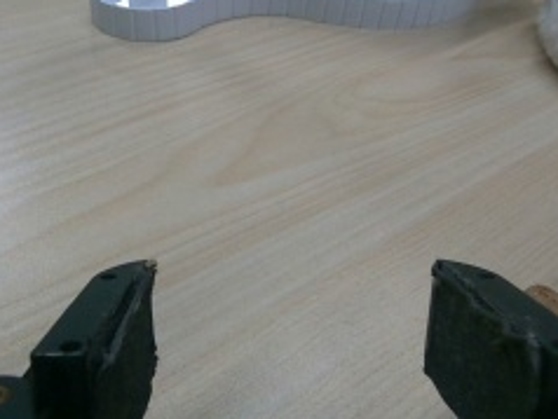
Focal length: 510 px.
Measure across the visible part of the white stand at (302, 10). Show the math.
Real span ≈ 21.2 cm
Opposite edges: (92, 10), (470, 10)
Apparent span = 470 - 92 = 378 px
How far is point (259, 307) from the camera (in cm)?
14.6
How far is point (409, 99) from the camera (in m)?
0.230
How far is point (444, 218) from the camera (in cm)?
17.8
